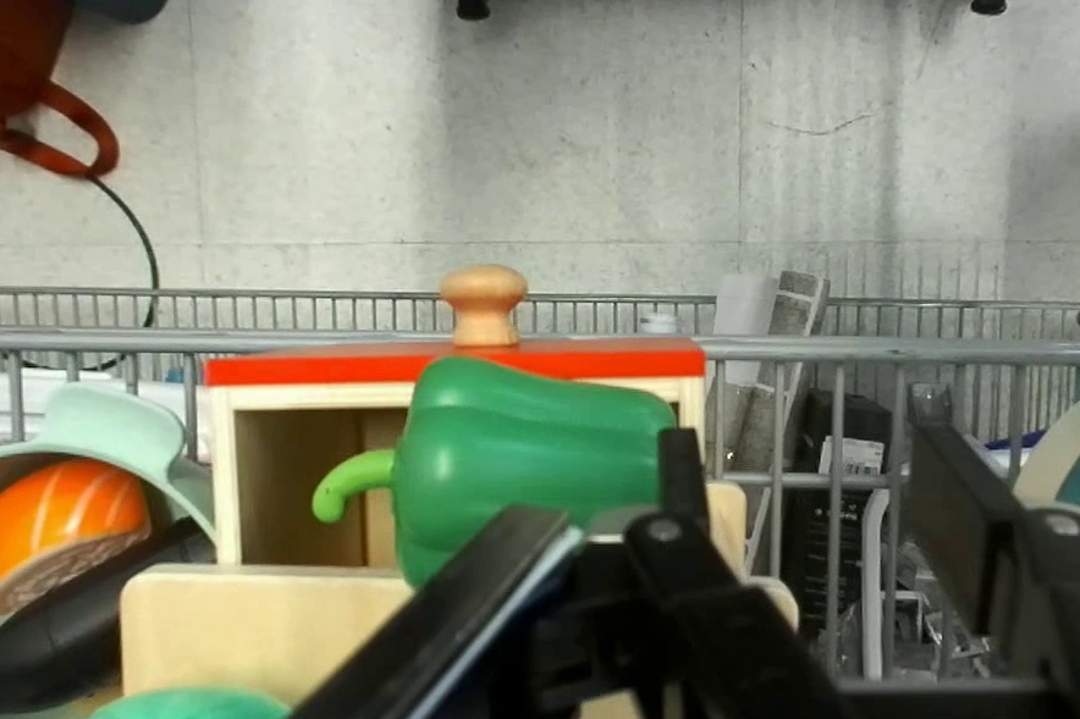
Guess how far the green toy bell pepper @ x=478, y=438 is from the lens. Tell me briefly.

Estimated at 17.0cm.

